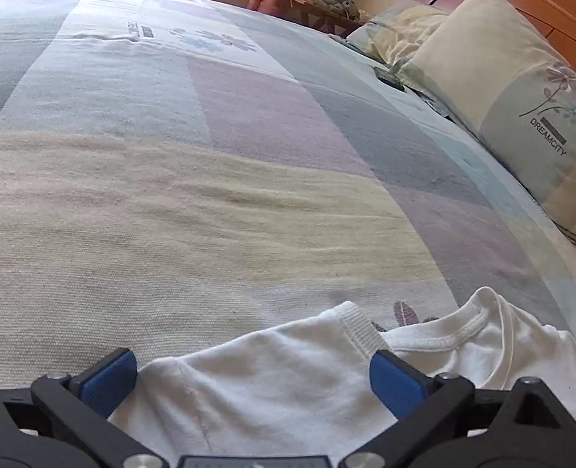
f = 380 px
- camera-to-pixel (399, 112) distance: 0.67 m
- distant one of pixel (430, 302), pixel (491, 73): Pixel (491, 73)
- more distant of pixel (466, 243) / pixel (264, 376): Pixel (466, 243)
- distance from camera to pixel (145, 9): 0.61 m
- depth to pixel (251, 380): 0.16 m
